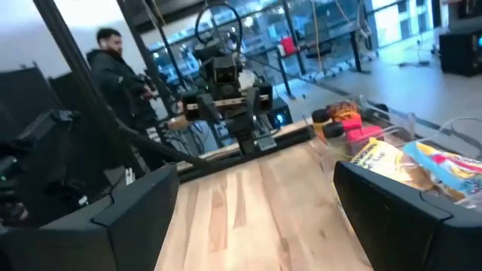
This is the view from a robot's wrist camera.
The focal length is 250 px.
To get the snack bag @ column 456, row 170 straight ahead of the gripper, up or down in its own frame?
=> Go down.
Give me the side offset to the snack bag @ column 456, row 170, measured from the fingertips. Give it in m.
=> About 0.257 meters right.
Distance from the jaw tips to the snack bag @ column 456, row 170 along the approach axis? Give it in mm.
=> 170 millimeters along the approach axis.
